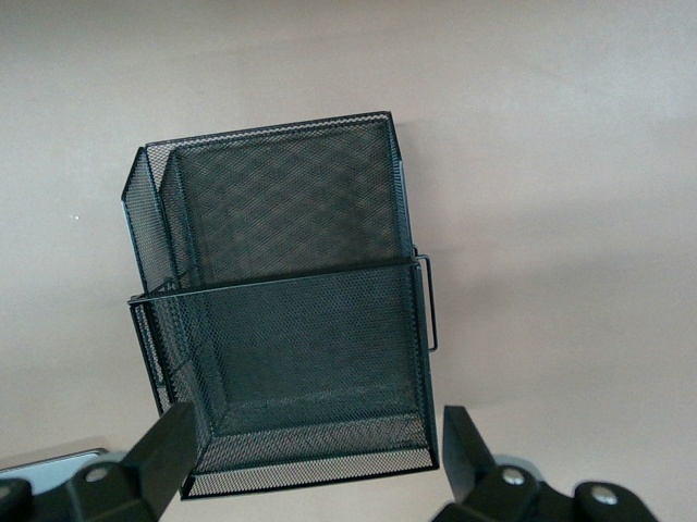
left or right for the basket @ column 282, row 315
From what I can see, left.

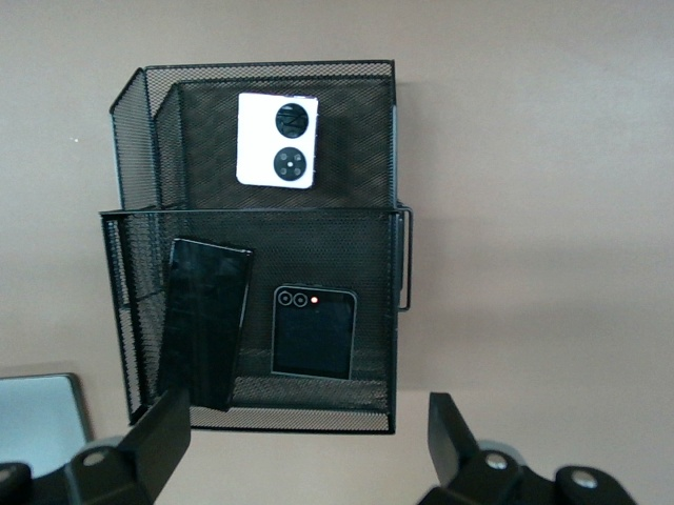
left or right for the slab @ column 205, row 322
From what I can see, left.

